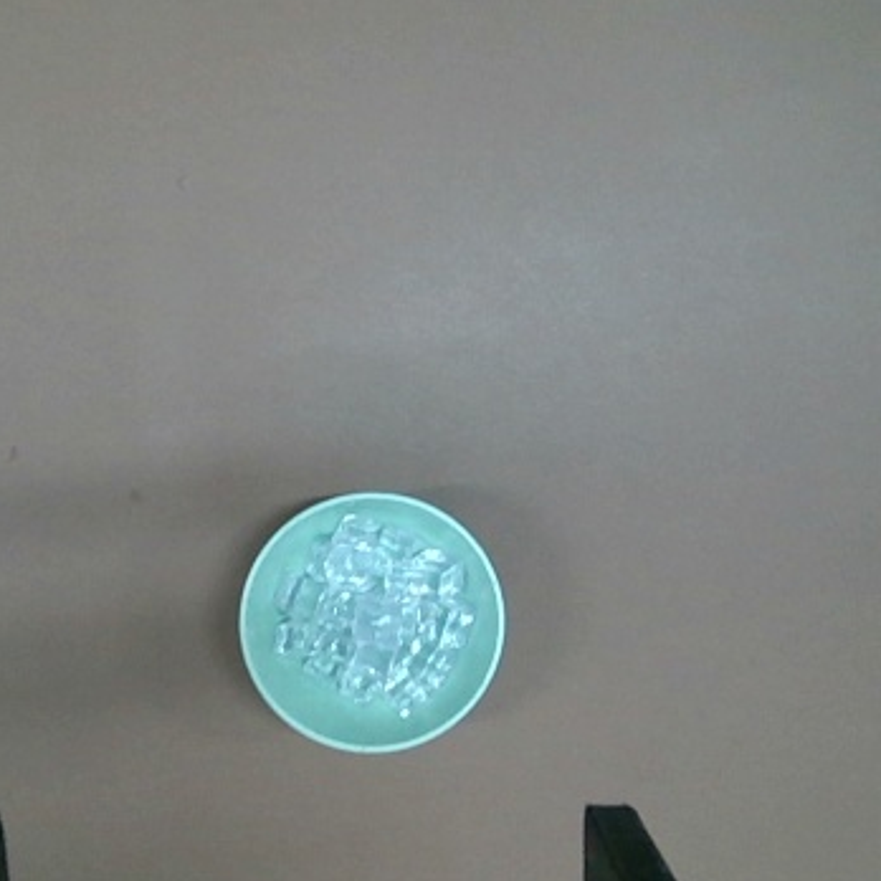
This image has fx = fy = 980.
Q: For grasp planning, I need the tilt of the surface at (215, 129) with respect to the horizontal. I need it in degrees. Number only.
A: 0
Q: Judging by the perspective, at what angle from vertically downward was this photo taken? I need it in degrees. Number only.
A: 6
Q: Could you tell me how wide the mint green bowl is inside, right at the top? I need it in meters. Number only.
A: 0.13
